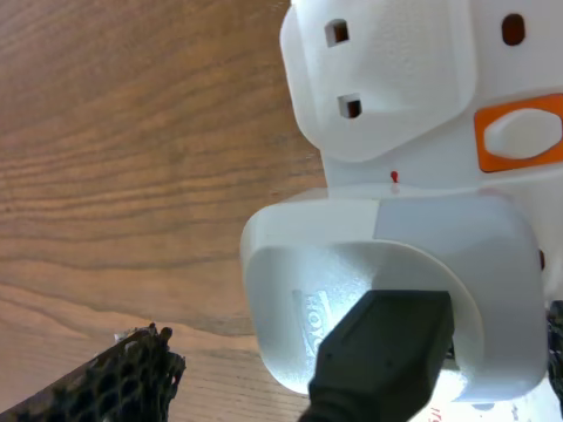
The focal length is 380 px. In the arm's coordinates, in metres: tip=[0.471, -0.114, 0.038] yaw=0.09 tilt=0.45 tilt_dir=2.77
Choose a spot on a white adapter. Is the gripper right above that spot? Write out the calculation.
White adapter: at (433, 81)
Going straight down, the gripper lands at: (339, 348)
Gap right in the image ≈ 0.017 m
Gap up in the image ≈ 0.064 m
Image right, in the arm's axes = (cos(yaw), sin(yaw)) = (cos(0.09), sin(0.09)) = (0.996, 0.090)
Image up, in the arm's axes = (-sin(yaw), cos(yaw)) = (-0.090, 0.996)
Move = gap right × image right + gap up × image up = 0.017 × (0.996, 0.090) + 0.064 × (-0.090, 0.996) = (0.011, 0.065) m
New position = tip + move = (0.471, -0.114) + (0.011, 0.065) = (0.482, -0.049) m
Distance to move = √(0.011² + 0.065²) = 0.066 m
Lined up (within 0.02 m)? 0.066 ≥ 0.02, so no
